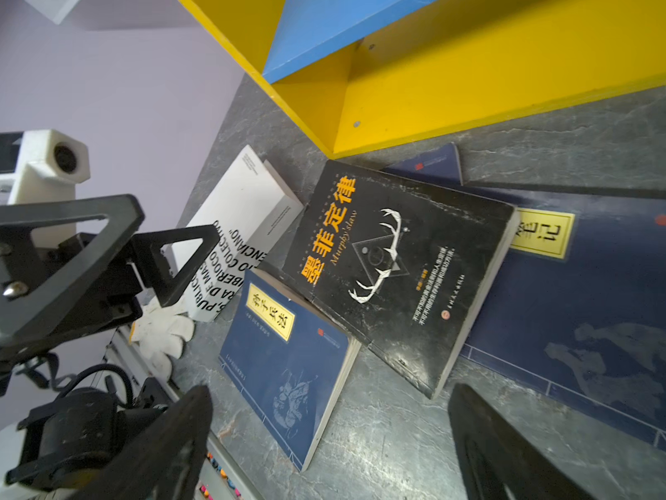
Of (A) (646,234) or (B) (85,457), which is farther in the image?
(B) (85,457)

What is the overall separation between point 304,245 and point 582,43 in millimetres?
314

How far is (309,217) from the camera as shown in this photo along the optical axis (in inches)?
13.46

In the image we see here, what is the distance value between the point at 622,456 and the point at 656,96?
0.785ft

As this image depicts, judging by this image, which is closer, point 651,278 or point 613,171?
point 651,278

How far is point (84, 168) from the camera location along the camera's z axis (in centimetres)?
22.0

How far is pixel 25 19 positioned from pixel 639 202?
0.798m

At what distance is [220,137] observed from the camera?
63.2 cm

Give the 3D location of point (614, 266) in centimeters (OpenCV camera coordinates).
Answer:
(18.4, 1.0, 18.6)

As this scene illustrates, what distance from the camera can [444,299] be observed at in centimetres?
21.9

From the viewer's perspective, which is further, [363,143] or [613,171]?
[363,143]

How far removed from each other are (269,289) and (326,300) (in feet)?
0.276

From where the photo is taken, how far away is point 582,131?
23.3 cm

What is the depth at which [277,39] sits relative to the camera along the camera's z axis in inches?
11.24

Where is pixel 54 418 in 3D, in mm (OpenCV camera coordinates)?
(-305, 172, 310)

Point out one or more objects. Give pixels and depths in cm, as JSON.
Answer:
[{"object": "half-covered navy book", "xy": [617, 311], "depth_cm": 18.3}, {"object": "white book", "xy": [236, 207], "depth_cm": 41.6}, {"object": "black book", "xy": [396, 267], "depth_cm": 25.3}]

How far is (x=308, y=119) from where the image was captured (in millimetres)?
341

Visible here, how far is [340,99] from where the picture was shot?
39.5cm
